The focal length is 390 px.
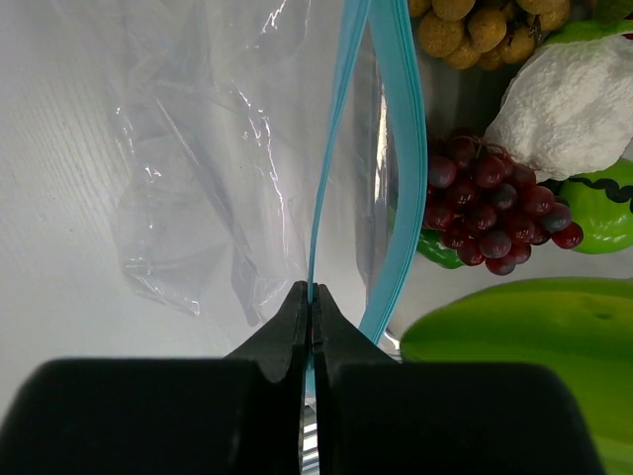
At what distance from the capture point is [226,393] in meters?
0.03

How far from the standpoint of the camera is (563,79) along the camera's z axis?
0.739 feet

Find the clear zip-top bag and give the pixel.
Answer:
[198,178]

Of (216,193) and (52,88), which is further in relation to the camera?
(216,193)

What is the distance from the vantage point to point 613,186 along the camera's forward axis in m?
0.29

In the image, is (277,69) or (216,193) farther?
(216,193)

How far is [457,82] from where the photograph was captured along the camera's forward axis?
0.29 m

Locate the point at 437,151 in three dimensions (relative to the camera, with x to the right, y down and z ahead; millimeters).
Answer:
(80, -60, 257)

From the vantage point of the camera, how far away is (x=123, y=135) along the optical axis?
0.23 meters

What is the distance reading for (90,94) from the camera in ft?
0.72

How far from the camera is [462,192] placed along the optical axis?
0.25m

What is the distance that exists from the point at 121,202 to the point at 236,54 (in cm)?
12.0

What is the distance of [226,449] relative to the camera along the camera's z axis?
29 millimetres

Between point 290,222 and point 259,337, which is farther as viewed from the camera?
point 290,222

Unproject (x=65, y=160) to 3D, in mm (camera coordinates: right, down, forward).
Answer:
(-153, -49, 231)

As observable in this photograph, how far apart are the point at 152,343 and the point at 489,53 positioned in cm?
32.2

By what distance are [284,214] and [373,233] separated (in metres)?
0.08

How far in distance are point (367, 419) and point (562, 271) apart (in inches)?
18.79

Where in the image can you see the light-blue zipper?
(341, 88)
